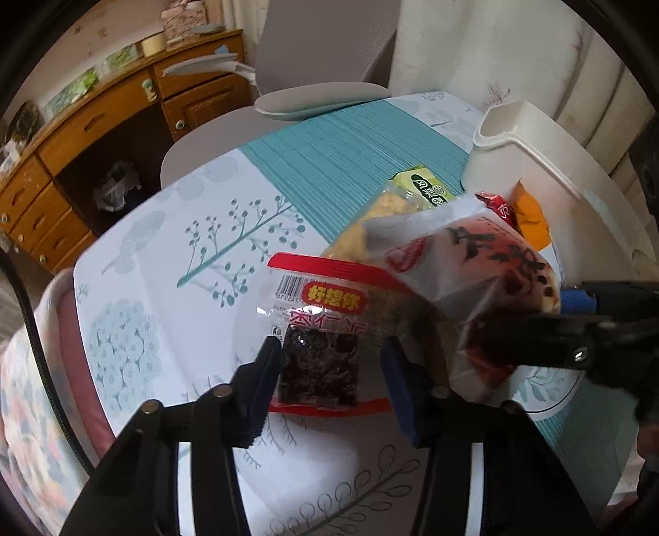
- pixel of the teal striped runner: (350, 152)
- grey chair visible: Yes.
